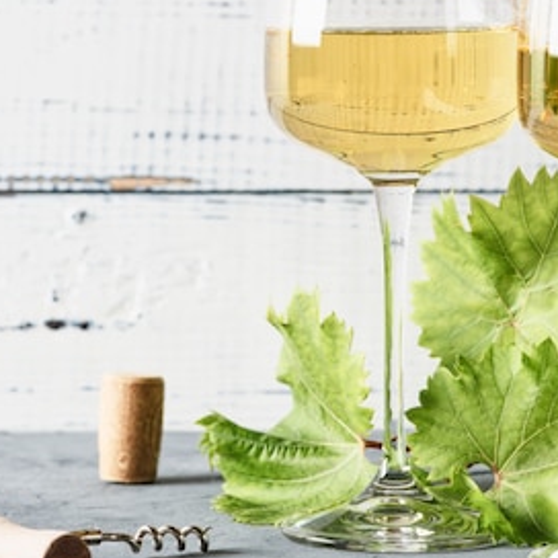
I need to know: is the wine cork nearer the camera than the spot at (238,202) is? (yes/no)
yes

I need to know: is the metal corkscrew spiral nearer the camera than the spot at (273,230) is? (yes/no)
yes

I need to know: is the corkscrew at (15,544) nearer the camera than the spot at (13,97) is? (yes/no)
yes

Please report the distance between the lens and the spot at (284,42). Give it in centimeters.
I'd say 90.2 cm.

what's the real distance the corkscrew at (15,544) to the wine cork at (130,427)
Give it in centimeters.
Looks like 19.0 cm.

